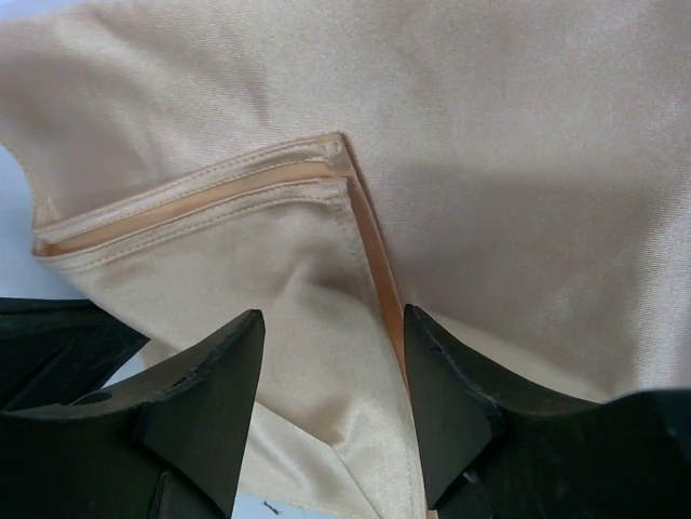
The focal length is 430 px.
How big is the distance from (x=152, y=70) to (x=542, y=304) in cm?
15.9

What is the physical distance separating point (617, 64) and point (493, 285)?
74 mm

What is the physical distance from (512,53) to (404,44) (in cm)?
3.1

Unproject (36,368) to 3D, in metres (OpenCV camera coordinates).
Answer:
(-0.123, 0.041, 0.166)

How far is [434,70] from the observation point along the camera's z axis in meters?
0.125

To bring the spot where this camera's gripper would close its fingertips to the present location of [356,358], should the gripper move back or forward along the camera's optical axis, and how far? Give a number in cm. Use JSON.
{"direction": "forward", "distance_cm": 2.9}

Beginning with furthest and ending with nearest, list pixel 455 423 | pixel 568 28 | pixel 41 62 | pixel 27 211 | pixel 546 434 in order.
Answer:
1. pixel 27 211
2. pixel 41 62
3. pixel 568 28
4. pixel 455 423
5. pixel 546 434

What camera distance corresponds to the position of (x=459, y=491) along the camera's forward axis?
79 millimetres

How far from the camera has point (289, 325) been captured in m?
0.181

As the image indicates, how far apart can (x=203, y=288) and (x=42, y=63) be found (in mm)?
105

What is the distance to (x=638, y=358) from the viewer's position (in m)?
0.144

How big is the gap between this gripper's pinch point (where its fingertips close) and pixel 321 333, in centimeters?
3.1

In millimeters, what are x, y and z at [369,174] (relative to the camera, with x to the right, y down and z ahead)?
(8, -30, 145)

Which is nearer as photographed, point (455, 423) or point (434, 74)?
point (455, 423)

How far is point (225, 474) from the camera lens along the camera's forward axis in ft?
0.341

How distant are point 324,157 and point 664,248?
0.110 m

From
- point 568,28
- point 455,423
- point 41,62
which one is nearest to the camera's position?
point 455,423

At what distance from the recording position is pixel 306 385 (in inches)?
7.45

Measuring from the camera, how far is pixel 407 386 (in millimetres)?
175

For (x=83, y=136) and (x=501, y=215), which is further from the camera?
(x=83, y=136)

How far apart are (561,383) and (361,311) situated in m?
0.079

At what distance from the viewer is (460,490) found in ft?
0.257

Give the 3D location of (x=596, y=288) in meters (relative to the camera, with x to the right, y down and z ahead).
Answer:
(0.081, 0.008, 0.138)

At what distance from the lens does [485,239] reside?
0.143m

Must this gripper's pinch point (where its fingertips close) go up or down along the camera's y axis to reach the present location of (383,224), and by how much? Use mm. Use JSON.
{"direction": "up", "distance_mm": 33}

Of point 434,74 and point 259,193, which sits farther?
point 259,193

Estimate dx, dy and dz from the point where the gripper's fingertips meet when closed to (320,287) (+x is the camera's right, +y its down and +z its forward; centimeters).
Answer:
(-0.6, -1.0, 2.0)
